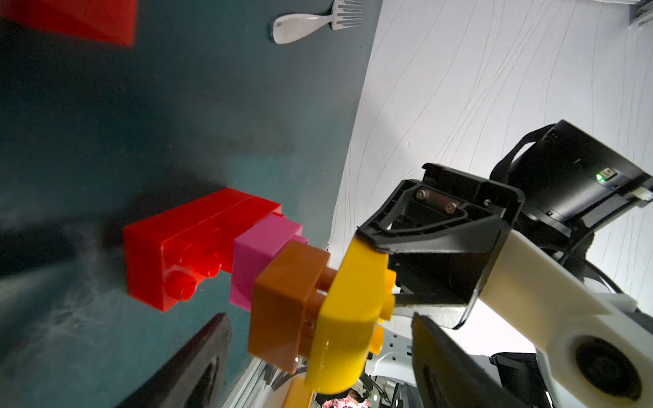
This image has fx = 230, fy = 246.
<question>Measured only along the gripper's pointing direction, how far away from the fingertips is the metal fork seen at (291, 27) (centimeters)? Number only.</question>
<answer>14</answer>
<question>Is the pink brick seen at (264, 240) right of the gripper or left of it?</question>
<answer>left</answer>
<question>To grab the metal fork seen at (291, 27), do I steer left or right?</question>
<answer>left</answer>
<question>What's the along-axis gap between the gripper tips and the pink brick seen at (264, 240) (centimeters)? Number only.</question>
<answer>2</answer>
